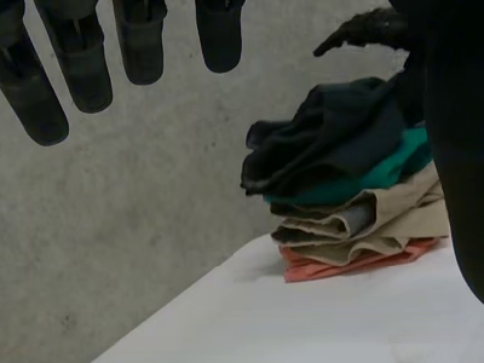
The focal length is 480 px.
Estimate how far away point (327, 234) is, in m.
0.589
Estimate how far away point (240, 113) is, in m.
1.019
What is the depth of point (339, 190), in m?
0.573
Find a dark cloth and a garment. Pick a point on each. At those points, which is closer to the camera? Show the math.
Dark cloth: at (347, 126), depth ~ 54.1 cm
Garment: at (301, 270), depth ~ 65.3 cm
Depths: 54.1 < 65.3
Closer to the camera: dark cloth
